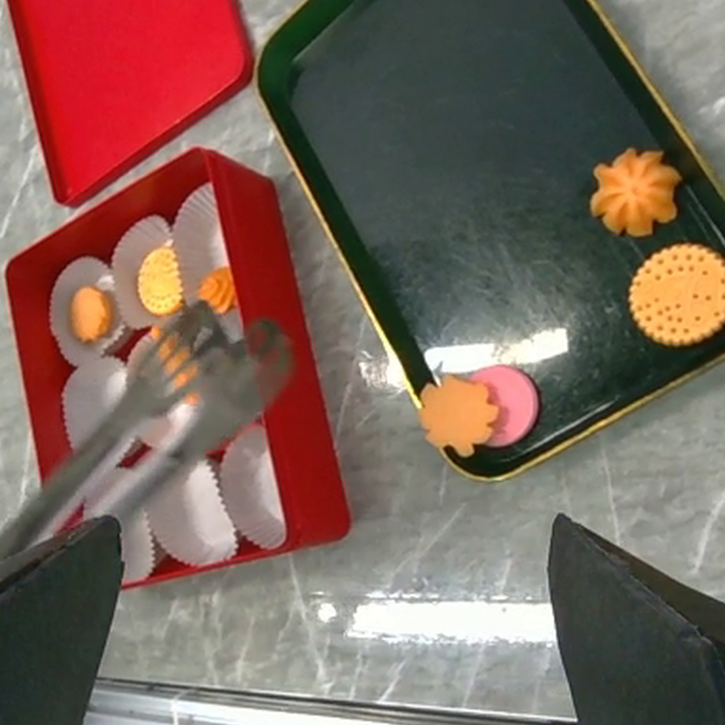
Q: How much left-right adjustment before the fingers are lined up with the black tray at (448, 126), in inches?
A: Should be 2.2 in right.
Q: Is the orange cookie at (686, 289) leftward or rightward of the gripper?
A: Right, as far as I can tell.
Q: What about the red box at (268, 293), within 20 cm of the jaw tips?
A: no
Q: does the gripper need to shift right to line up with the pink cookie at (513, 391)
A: yes
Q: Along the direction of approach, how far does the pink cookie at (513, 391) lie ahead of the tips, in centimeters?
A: 19.8 cm from the fingertips.
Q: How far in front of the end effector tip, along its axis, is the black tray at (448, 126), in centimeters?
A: 33.4 cm more.
